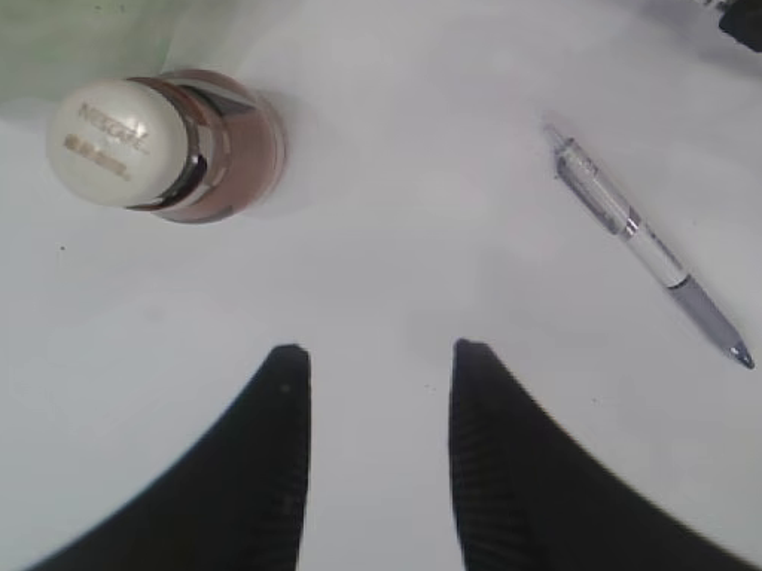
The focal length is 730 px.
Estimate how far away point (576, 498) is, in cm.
7.5
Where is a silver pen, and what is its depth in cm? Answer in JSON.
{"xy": [578, 170], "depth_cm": 33.8}
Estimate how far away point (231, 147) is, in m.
0.23
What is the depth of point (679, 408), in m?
0.35
